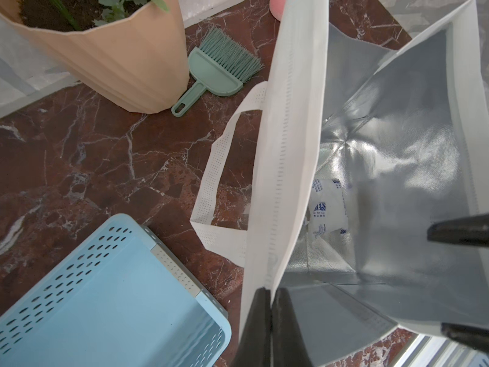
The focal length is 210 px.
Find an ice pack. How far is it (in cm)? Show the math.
Position in the image: (329, 206)
Edge pixels: (325, 179), (329, 232)
Apparent span = √((329 − 325)² + (232 − 179)²) = 53 px
True span ≈ 8.7 cm
Distance from the camera = focal length × true span / apparent span = 210 × 8.7 / 53 = 34.5 cm
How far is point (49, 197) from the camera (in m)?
0.332
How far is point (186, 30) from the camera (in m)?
0.434
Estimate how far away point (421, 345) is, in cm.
35.6
